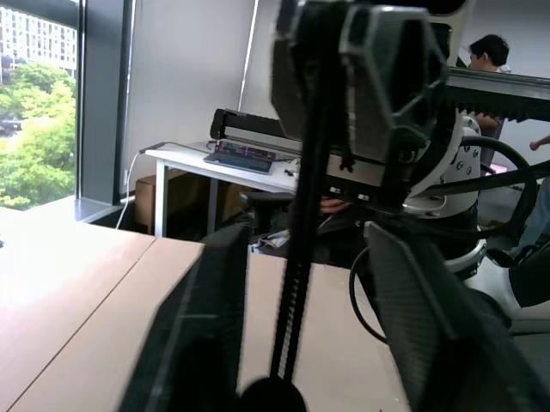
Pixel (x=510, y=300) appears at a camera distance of 286mm.
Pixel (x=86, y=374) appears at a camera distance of 332mm.
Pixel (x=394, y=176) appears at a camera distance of 122mm.
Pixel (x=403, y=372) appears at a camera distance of 75mm.
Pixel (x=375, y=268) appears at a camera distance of 99mm.
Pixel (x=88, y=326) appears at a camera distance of 393mm.
